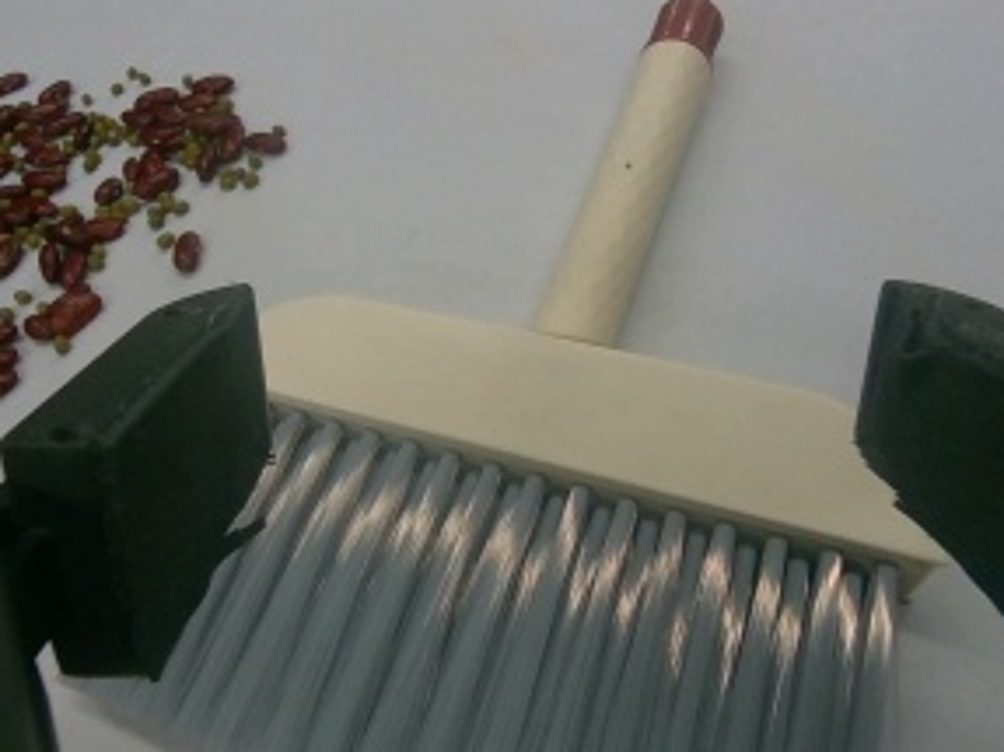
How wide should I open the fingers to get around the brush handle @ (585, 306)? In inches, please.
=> 0.8 inches
